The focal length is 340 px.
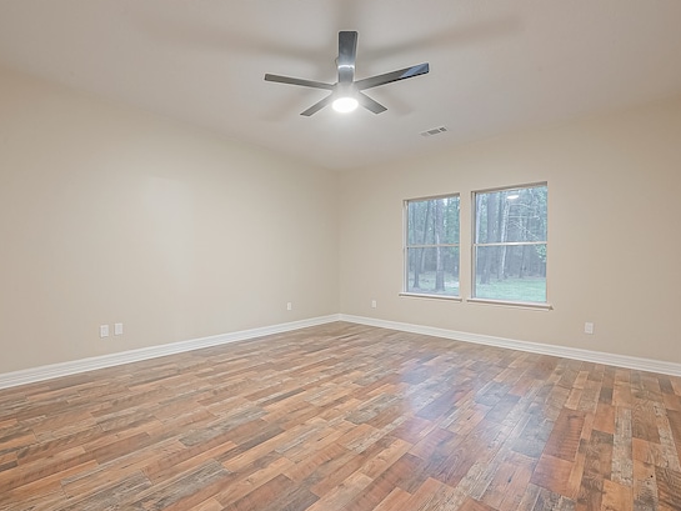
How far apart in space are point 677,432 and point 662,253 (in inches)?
81.2

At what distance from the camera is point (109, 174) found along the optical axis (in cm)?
361

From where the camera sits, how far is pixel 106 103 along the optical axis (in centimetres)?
358

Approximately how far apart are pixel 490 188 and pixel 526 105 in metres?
1.24

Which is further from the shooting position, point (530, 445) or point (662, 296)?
point (662, 296)

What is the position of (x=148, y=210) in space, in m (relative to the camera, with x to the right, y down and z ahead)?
(-2.26, -0.53, 3.92)

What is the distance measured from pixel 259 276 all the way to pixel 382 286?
212 cm

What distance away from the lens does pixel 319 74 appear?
305 cm

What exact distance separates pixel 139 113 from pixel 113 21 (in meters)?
1.62

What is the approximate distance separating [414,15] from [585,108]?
259 centimetres

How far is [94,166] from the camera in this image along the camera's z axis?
3.50 m

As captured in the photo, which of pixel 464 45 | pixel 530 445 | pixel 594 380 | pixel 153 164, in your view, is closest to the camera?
pixel 530 445

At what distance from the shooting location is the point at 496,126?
4.32 metres

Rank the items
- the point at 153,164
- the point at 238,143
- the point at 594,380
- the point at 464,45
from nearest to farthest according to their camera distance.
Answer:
the point at 464,45 → the point at 594,380 → the point at 153,164 → the point at 238,143

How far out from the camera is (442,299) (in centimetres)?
519

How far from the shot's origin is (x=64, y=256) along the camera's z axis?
3.29 meters

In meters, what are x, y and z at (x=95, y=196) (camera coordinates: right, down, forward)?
(-2.58, -0.62, 3.50)

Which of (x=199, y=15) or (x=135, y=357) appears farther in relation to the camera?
(x=135, y=357)

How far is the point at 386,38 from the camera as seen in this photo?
2.56 metres

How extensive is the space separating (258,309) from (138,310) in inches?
65.6

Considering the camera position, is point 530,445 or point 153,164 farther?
point 153,164

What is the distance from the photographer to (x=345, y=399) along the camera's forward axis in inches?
111

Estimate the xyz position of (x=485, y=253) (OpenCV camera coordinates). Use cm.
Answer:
(204, -3, 491)
